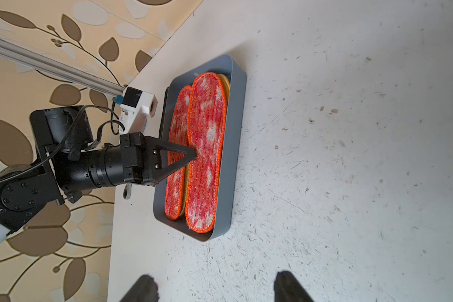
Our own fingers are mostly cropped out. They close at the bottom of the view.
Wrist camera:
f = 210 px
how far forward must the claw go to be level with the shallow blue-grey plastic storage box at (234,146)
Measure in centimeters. 23.4
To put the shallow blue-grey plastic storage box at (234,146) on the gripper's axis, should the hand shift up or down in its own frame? down
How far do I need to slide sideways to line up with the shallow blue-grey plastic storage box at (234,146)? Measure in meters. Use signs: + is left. -0.034
